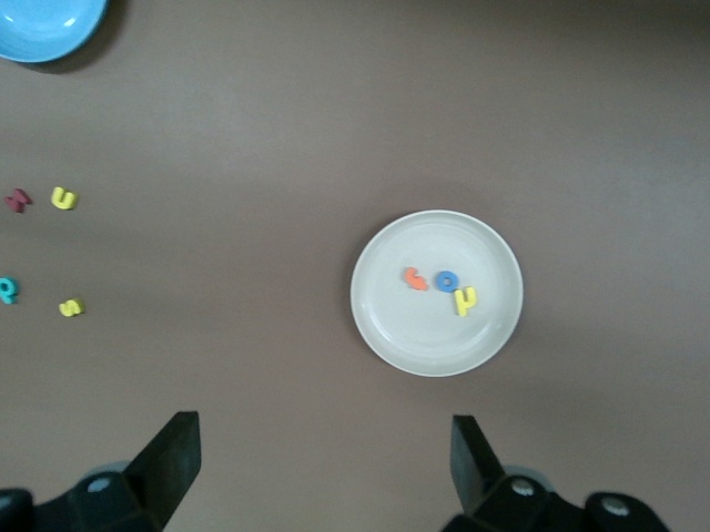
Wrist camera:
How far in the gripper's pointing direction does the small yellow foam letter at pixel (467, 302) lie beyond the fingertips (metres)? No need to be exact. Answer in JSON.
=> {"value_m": 0.35}
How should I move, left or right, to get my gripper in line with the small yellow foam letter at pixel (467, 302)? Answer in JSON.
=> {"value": "right"}
